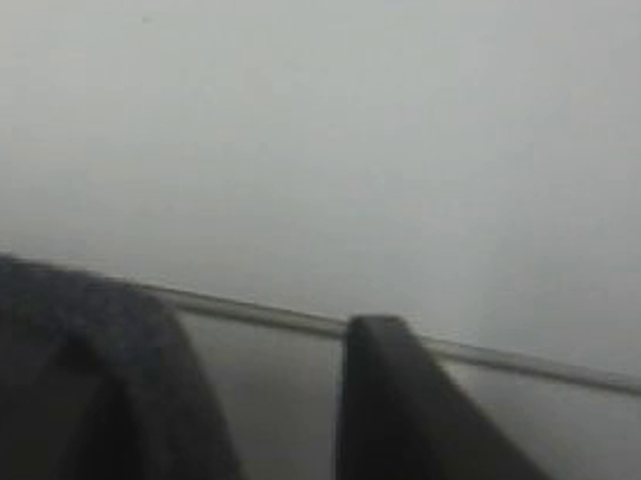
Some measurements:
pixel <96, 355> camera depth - 10.8cm.
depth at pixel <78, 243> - 20.1cm.
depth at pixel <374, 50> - 21.3cm.
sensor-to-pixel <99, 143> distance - 20.9cm.
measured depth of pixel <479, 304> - 19.2cm.
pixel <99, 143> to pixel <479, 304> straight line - 7.3cm.
